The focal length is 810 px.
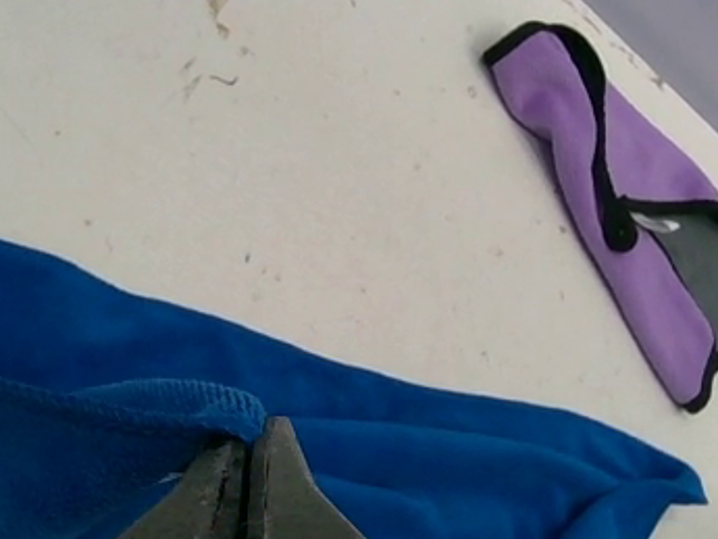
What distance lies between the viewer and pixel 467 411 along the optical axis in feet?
1.43

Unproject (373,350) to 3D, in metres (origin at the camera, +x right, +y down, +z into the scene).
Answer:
(0.007, 0.041, 0.411)

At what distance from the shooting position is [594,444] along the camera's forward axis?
1.639ft

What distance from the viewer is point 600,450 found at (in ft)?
1.64

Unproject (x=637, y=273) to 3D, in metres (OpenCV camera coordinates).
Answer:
(0.187, 0.003, 0.561)

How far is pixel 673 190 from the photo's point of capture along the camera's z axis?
24.48 inches

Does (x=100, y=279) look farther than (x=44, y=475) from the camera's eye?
Yes

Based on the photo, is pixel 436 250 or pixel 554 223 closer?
pixel 436 250

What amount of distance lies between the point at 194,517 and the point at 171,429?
2.23 inches

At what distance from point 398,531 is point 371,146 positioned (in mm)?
204

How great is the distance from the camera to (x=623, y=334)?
21.92 inches

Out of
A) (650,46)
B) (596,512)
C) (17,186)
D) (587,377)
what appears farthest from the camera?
(650,46)

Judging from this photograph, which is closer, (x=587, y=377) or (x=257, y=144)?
(x=257, y=144)

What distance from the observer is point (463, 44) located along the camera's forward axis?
0.53 metres

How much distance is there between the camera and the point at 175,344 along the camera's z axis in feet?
1.11

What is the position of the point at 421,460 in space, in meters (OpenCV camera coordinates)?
(0.030, 0.094, 0.398)

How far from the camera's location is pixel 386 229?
441mm

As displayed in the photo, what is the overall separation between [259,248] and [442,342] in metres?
0.12

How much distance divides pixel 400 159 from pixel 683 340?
10.22 inches

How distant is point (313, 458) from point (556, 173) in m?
0.29

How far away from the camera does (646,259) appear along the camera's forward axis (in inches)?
22.42

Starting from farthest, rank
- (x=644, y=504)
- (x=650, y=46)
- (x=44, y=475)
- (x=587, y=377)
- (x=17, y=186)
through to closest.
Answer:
(x=650, y=46) → (x=587, y=377) → (x=644, y=504) → (x=17, y=186) → (x=44, y=475)

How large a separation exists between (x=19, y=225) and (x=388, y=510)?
20.5 centimetres
